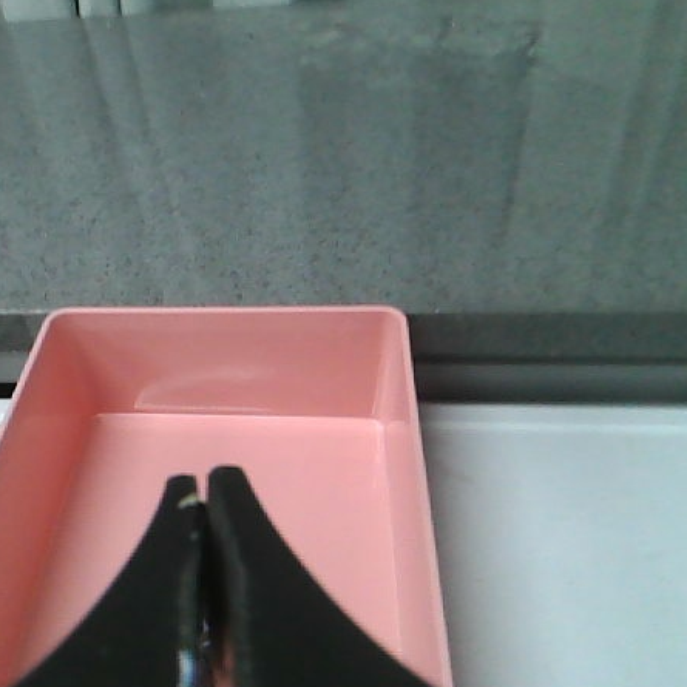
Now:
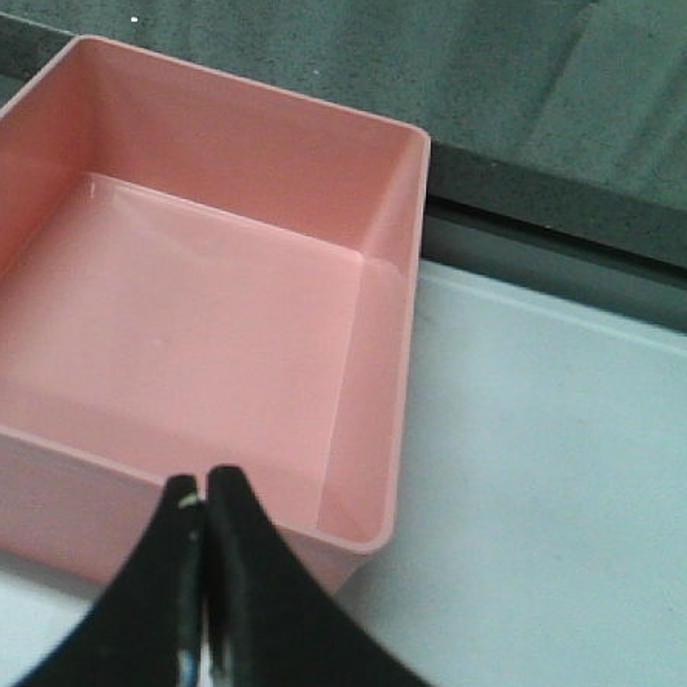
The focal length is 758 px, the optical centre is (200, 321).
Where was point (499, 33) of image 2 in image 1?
[447, 140]
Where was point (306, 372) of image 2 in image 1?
[357, 590]
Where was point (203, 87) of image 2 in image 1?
[176, 324]
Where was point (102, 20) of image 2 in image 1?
[69, 284]
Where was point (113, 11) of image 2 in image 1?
[77, 268]
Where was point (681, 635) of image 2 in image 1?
out of view
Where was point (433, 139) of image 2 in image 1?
[407, 313]
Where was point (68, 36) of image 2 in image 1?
[43, 314]
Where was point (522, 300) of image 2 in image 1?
[552, 421]
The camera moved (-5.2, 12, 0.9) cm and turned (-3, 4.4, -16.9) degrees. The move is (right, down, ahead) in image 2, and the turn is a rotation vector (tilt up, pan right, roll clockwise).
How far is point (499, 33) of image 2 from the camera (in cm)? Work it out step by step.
Same point in image 1: (447, 140)
Lens distortion: small
Corrected for the turn = (447, 140) rotated by (3, -4.4, 16.9) degrees = (434, 174)
Disparity in y = 174 - 33 = 141 px
Pixels from centre = 174 - 321 = -147 px
Depth = (focal length * move down - pixels from centre * move ahead) / disparity = (758 * 12 - (-147) * 0.9) / 141 = (9096 - (-132.3)) / 141 = 9228.3 / 141 = 65.4 cm
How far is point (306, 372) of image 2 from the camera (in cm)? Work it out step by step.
Same point in image 1: (357, 590)
Lens distortion: small
Corrected for the turn = (357, 590) rotated by (3, -4.4, 16.9) degrees = (219, 569)
Disparity in y = 569 - 372 = 197 px
Pixels from centre = 569 - 321 = 248 px
Depth = (focal length * move down - pixels from centre * move ahead) / disparity = (758 * 12 - 248 * 0.9) / 197 = (9096 - 223.2) / 197 = 8872.8 / 197 = 45.0 cm
